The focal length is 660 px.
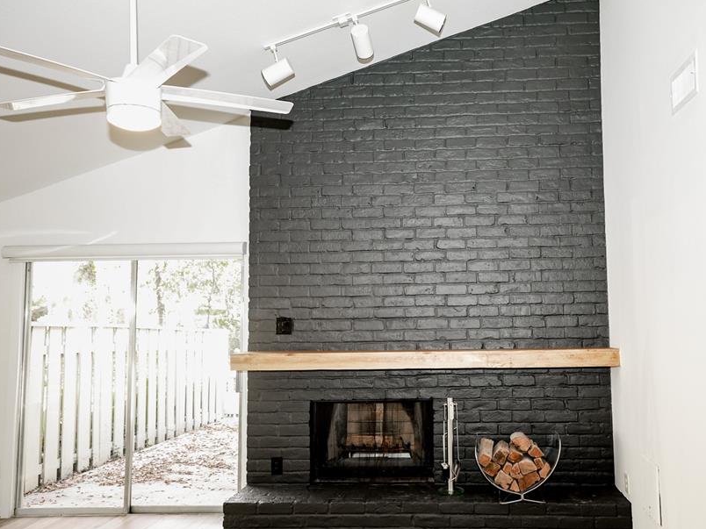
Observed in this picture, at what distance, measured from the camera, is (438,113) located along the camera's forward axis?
4466 millimetres

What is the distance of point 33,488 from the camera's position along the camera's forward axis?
469cm

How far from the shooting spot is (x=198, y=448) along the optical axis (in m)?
4.66

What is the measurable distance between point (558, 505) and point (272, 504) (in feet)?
5.37

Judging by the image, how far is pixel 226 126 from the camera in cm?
469

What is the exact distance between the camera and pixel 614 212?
3.99 meters

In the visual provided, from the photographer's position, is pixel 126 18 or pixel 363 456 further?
pixel 363 456

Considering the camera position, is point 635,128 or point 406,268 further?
point 406,268

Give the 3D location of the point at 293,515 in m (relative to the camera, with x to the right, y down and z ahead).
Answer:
(-0.34, 1.47, 3.87)

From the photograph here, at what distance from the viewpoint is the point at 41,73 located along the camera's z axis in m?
3.34

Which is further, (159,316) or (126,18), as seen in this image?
(159,316)

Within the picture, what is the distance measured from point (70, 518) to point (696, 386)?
4.01 metres

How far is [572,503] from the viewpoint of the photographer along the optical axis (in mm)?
3671

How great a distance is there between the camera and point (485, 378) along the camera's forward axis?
13.9 ft

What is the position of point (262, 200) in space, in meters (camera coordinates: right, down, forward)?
(-0.61, -0.44, 4.54)

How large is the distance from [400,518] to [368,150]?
2.34 m

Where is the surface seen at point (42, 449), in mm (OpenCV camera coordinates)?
(-2176, 1301, 4714)

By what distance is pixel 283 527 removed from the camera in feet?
12.7

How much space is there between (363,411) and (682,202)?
2.43 metres

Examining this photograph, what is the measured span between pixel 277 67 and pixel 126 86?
5.45ft

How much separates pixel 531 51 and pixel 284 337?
253 cm
